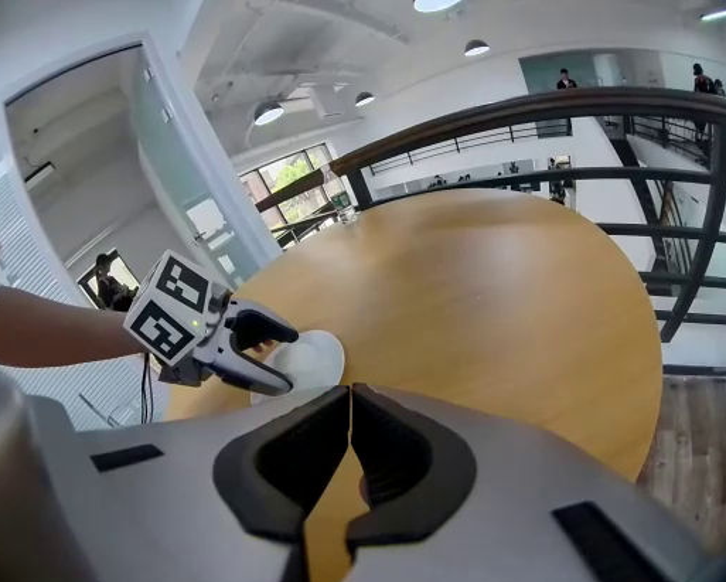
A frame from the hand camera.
Depth comparison of point (491,159) and the white dish @ (310,354): the farther is point (491,159).
Of the pair point (220,241) and point (310,262), the one farther out is point (220,241).
From the viewpoint of this photo, point (548,312) is 8.2 inches away.
The camera is separated from point (402,223) by 23.1 inches.
